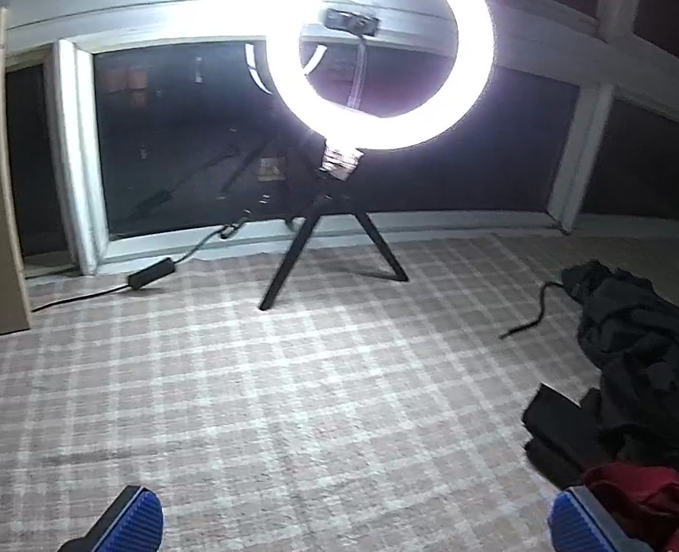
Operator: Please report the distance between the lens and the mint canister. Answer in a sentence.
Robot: There isn't a mint canister in this view.
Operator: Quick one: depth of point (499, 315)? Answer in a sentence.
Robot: From the viewpoint of this photo, point (499, 315) is 608mm away.
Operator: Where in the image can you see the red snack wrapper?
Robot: I can't tell, because I don't see any red snack wrapper.
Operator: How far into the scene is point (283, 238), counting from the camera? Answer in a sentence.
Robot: In this image, the depth of point (283, 238) is roughly 728mm.
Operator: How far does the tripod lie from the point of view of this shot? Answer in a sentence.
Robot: The range from the camera to the tripod is 575mm.
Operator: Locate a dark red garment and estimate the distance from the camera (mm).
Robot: (667, 508), 275mm
